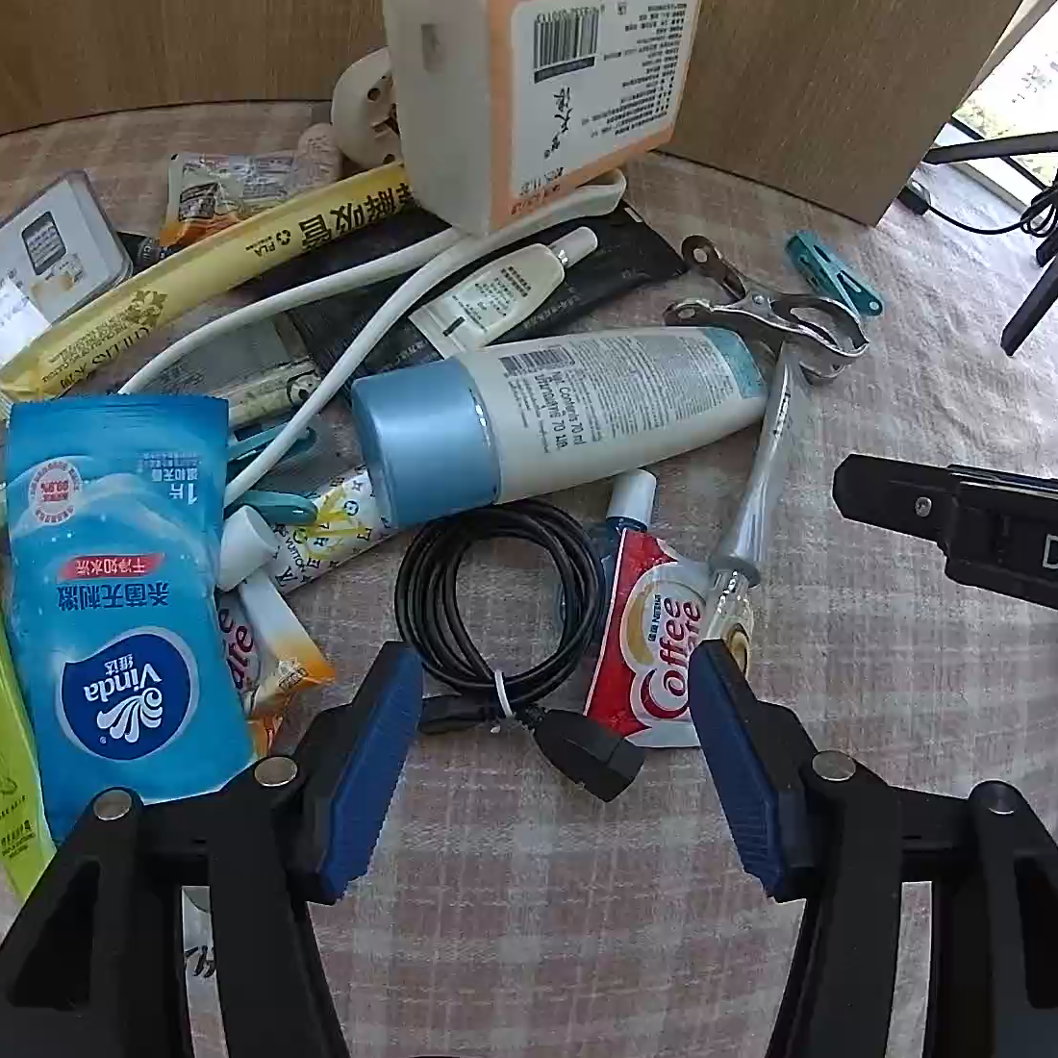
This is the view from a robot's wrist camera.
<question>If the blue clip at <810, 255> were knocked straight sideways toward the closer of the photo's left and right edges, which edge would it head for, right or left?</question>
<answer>right</answer>
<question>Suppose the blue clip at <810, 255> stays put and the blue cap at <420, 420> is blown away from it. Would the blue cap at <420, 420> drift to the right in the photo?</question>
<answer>no</answer>
